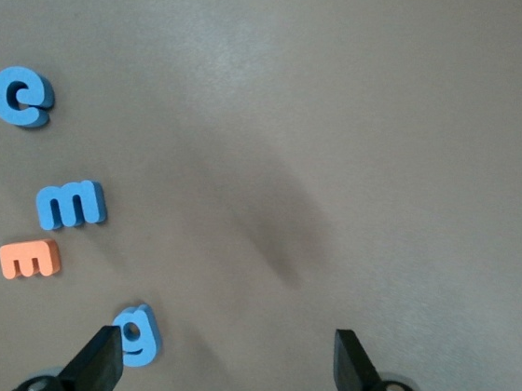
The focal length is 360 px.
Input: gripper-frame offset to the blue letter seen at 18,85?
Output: 0.121 meters left, then 0.129 meters up, then 0.048 meters forward
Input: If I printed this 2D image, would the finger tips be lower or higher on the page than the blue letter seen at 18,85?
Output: lower
